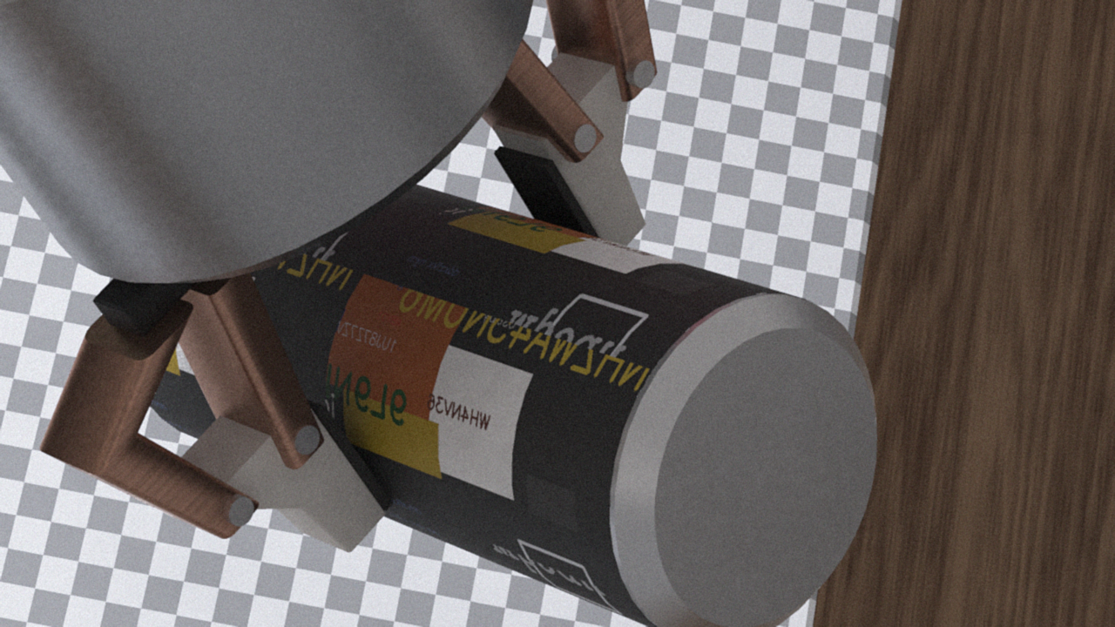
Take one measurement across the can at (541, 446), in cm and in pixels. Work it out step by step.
Real size ≈ 5.2 cm
Edges: (506, 567), (603, 240)
Size in the image = √((603 − 506)² + (567 − 240)²) = 341 px
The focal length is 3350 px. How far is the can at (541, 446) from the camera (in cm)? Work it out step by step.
Distance from the camera = focal length × real size / size in the image = 3350 × 5.2 / 341 = 51.1 cm
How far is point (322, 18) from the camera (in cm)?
45.0
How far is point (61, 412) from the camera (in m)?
0.492
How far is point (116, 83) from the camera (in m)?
0.448
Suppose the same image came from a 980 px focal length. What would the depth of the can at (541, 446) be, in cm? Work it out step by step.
Distance from the camera = focal length × real size / size in the image = 980 × 5.2 / 341 = 14.9 cm
